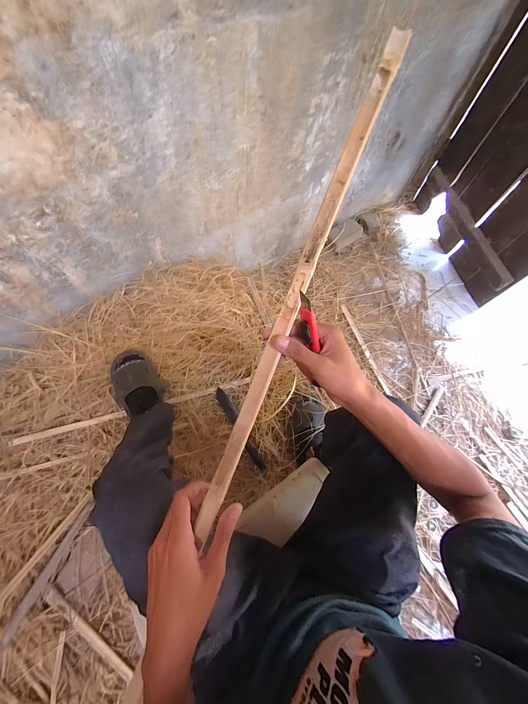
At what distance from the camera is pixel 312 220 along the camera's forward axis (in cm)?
117.3

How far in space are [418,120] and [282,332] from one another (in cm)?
139.1

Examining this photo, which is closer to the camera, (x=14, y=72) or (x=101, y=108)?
(x=14, y=72)

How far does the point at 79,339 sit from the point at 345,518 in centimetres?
86.6

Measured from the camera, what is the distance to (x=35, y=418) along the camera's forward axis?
788 mm

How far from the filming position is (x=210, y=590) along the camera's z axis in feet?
0.867

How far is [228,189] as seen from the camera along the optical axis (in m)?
0.803

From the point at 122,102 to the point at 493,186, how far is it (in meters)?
1.393

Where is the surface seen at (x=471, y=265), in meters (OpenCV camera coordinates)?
(0.985, -0.412, 1.185)

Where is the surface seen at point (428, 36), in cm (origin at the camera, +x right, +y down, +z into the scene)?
(50.5, -97.1, 76.9)

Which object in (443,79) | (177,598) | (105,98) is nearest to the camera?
(177,598)

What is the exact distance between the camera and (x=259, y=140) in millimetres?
739

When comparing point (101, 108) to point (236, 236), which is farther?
point (236, 236)

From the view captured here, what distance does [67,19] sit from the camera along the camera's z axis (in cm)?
40.3

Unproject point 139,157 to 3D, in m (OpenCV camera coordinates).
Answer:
(-0.300, -0.468, 0.600)

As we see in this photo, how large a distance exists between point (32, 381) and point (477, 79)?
79.64 inches

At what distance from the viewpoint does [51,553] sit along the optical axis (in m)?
0.698

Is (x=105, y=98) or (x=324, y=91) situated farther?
(x=324, y=91)

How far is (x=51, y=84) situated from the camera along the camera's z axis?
0.440m

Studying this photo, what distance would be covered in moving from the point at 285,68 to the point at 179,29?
27.9 cm

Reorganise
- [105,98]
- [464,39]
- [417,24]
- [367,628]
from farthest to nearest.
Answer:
1. [464,39]
2. [417,24]
3. [105,98]
4. [367,628]

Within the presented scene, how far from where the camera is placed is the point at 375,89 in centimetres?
31.4

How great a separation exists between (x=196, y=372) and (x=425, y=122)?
57.58 inches
